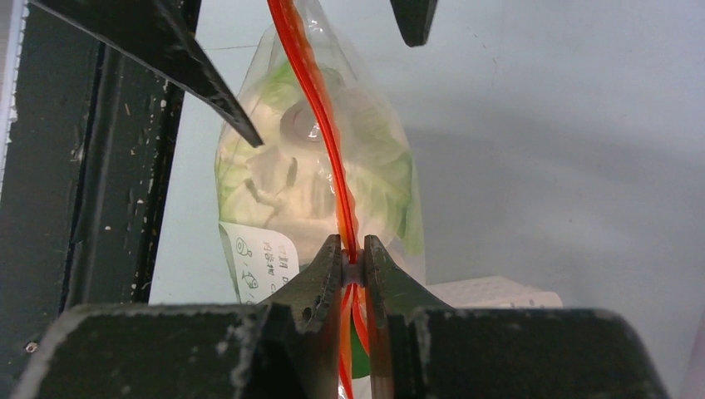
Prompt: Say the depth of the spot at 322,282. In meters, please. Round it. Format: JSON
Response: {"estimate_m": 0.09}

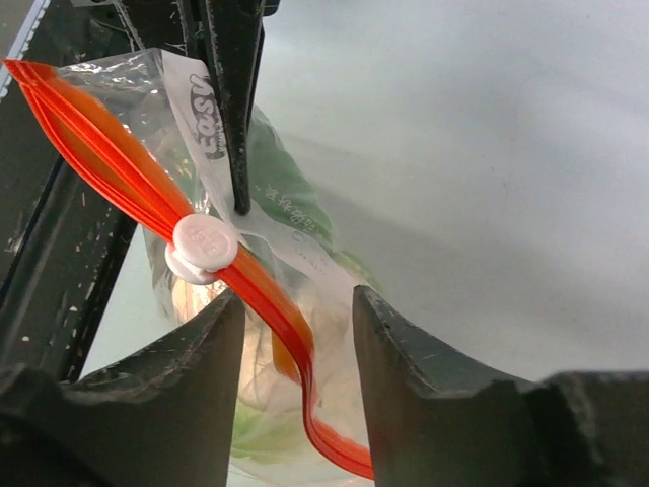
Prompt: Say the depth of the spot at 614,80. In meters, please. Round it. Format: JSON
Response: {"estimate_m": 0.48}

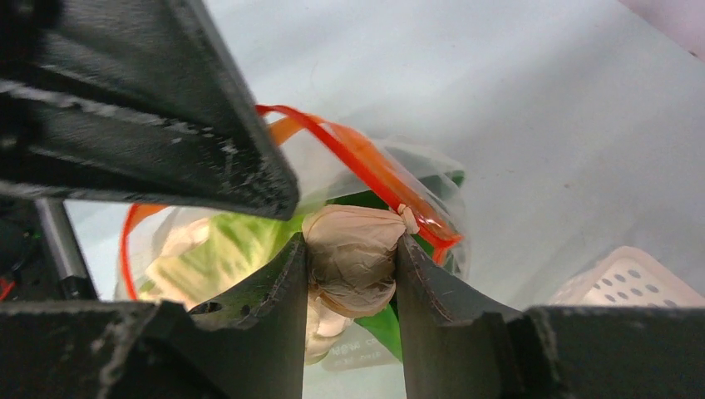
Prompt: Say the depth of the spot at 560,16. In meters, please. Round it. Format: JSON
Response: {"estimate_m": 0.46}

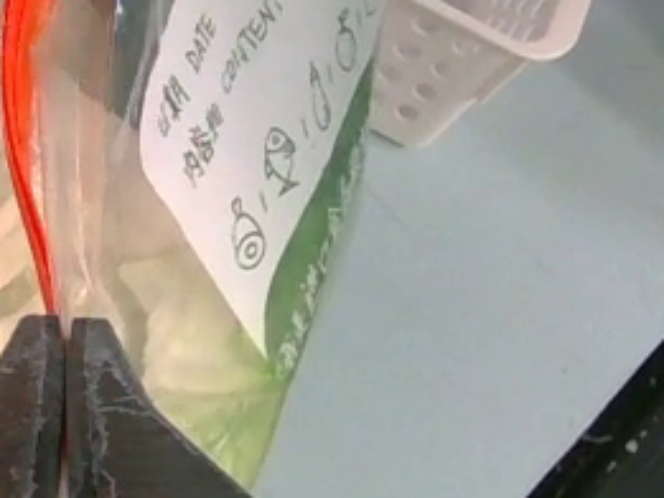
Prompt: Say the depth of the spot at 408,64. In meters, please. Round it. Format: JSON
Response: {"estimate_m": 0.40}

